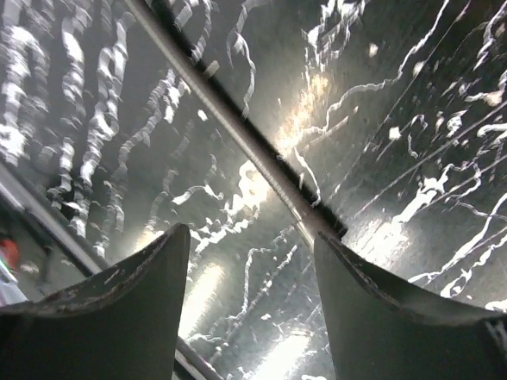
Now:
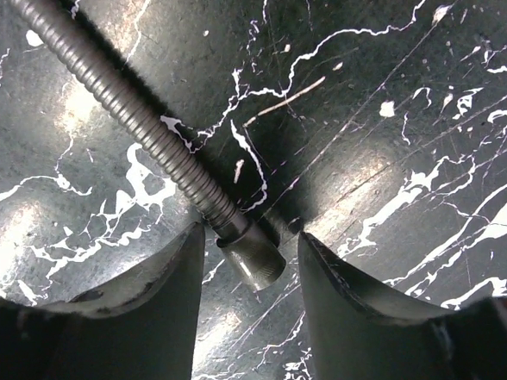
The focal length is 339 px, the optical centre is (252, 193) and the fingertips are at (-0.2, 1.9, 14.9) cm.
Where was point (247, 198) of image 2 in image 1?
[308, 199]
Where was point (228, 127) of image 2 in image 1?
[293, 151]
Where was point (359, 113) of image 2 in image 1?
[375, 137]
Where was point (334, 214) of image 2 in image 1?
[370, 213]
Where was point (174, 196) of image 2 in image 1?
[266, 199]
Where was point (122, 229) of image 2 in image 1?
[236, 220]
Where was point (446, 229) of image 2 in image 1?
[468, 227]
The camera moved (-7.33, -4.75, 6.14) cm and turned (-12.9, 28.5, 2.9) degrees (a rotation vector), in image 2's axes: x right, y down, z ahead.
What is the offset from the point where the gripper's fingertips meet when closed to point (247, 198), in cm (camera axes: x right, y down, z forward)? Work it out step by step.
Same point in image 1: (308, 199)
Lens distortion: small
Corrected for the turn = (308, 199) rotated by (12.9, -28.5, -2.9) degrees = (131, 120)
Disparity in x = 131 - 247 = -116 px
Pixels from centre = 131 - 252 = -121 px
Depth = (focal length * move right - pixels from centre * move ahead) / disparity = (339 * (-7.33) - (-121) * 6.14) / (-116) = (-2484.87 - (-742.94)) / (-116) = -1741.93 / (-116) = 15.0 cm
Right of the camera = (x - centre x) * depth / focal length = (247 - 252) * 15.0 / 339 = -0.2 cm
Down from the camera = (y - centre y) * depth / focal length = (198 - 193) * 15.0 / 339 = 0.2 cm
Offset = (right, down, depth) - fingertips = (-0.2, 0.2, 15.0) - (-0.2, 1.9, 14.9) = (0.0, -1.7, 0.1) cm
Between the fingers? maybe
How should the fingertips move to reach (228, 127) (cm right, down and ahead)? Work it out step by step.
Same point in image 1: (293, 151)
Lens distortion: small
Corrected for the turn = (293, 151) rotated by (12.9, -28.5, -2.9) degrees = (109, 64)
Disparity in x = 109 - 228 = -119 px
Pixels from centre = 109 - 252 = -143 px
Depth = (focal length * move right - pixels from centre * move ahead) / disparity = (339 * (-7.33) - (-143) * 6.14) / (-119) = (-2484.87 - (-878.02)) / (-119) = -1606.85 / (-119) = 13.5 cm
Right of the camera = (x - centre x) * depth / focal length = (228 - 252) * 13.5 / 339 = -1.0 cm
Down from the camera = (y - centre y) * depth / focal length = (127 - 193) * 13.5 / 339 = -2.6 cm
Offset = (right, down, depth) - fingertips = (-1.0, -2.6, 13.5) - (-0.2, 1.9, 14.9) = (-0.8, -4.5, -1.4) cm
Between the fingers? no
